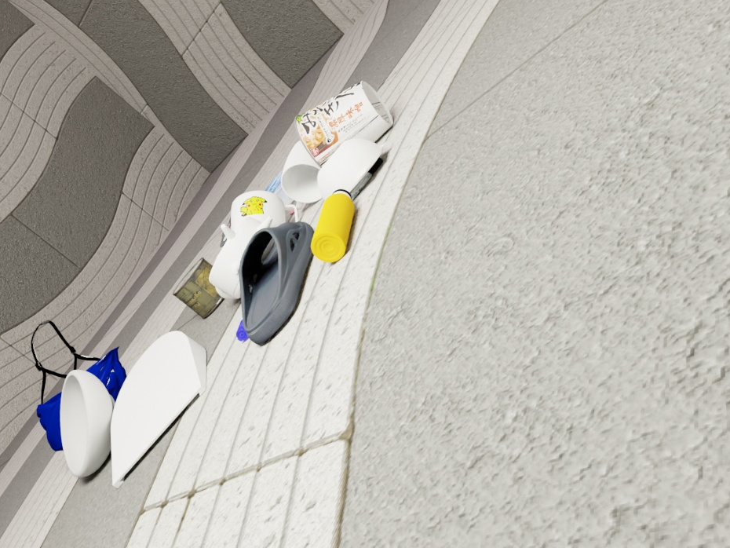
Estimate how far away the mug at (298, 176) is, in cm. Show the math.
Edge pixels: (298, 140), (300, 203)
Physical size ~ 10.9 cm
Apparent size = sqrt((300 - 298)**2 + (203 - 140)**2) = 63 px
Focal length ~ 720 px
Distance = focal length * physical size / apparent size = 720 * 10.9 / 63 = 124.6 cm
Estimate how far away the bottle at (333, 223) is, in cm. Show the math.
Edge pixels: (343, 191), (326, 263)
Physical size ~ 9.6 cm
Apparent size = sqrt((343 - 326)**2 + (263 - 191)**2) = 74 px
Distance = focal length * physical size / apparent size = 720 * 9.6 / 74 = 93.4 cm
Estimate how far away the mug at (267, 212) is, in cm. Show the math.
Edge pixels: (230, 229), (294, 205)
Physical size ~ 11.8 cm
Apparent size = sqrt((294 - 230)**2 + (229 - 205)**2) = 68 px
Distance = focal length * physical size / apparent size = 720 * 11.8 / 68 = 124.9 cm
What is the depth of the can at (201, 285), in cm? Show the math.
Edge pixels: (211, 264), (181, 301)
Physical size ~ 8.8 cm
Apparent size = sqrt((211 - 181)**2 + (301 - 264)**2) = 48 px
Distance = focal length * physical size / apparent size = 720 * 8.8 / 48 = 132.0 cm
